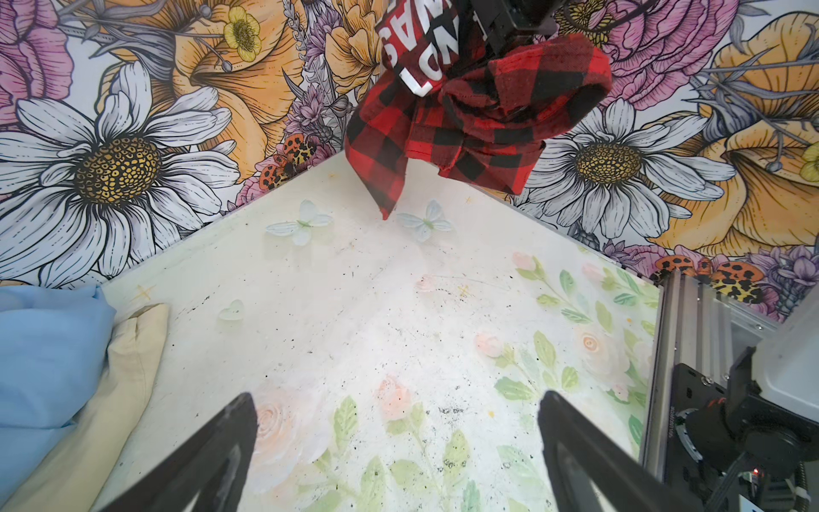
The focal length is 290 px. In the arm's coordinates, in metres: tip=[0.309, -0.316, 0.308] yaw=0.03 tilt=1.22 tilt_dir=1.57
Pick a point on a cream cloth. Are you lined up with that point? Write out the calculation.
Cream cloth: pixel (116, 376)
Going straight down, the gripper lands at: (374, 498)
Offset right in the picture ≈ -0.296 m
Offset up in the picture ≈ 0.099 m
Picture right, in the arm's axes = (cos(yaw), sin(yaw)) = (cos(0.03), sin(0.03)) = (1.000, 0.030)
Picture up, in the arm's axes = (-sin(yaw), cos(yaw)) = (-0.030, 1.000)
Move = offset right × picture right + offset up × picture up = -0.296 × (1.000, 0.030) + 0.099 × (-0.030, 1.000) = (-0.299, 0.090) m
Goal = tip + move = (0.309, -0.316) + (-0.299, 0.090) = (0.010, -0.226) m
Distance to move = √((-0.299)² + 0.090²) = 0.312 m
Lined up (within 0.02 m)? 0.312 ≥ 0.02, so no
